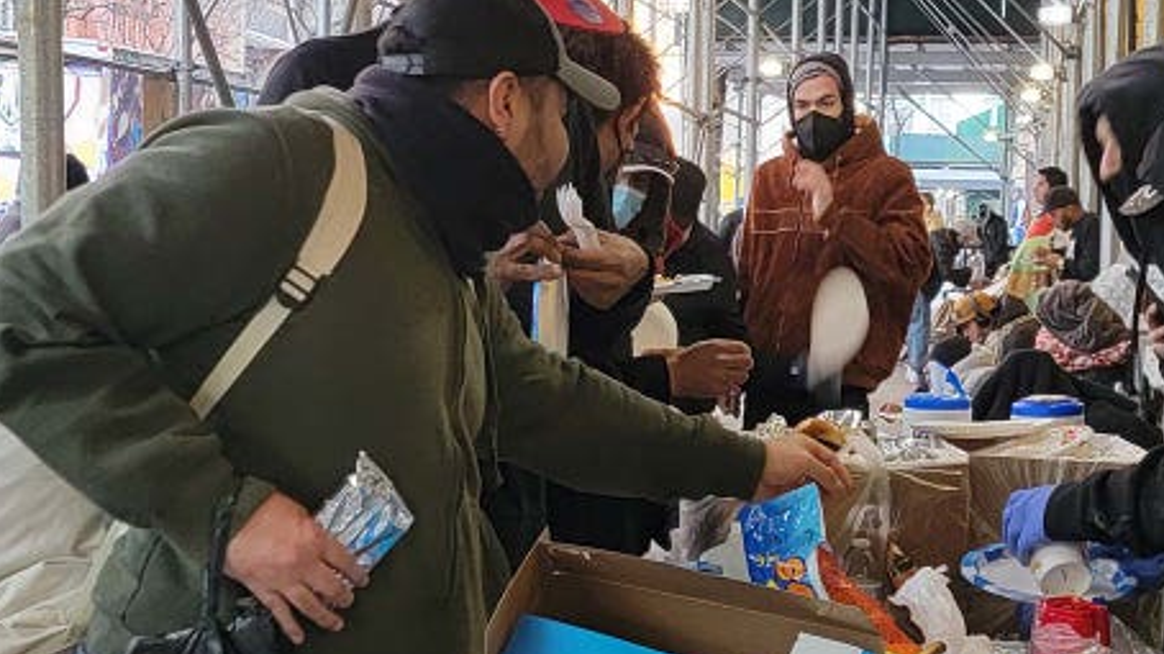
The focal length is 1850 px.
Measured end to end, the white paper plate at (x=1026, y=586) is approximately 0.2 m.
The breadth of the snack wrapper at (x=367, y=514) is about 0.1 m.
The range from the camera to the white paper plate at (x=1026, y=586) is 2.4 m.
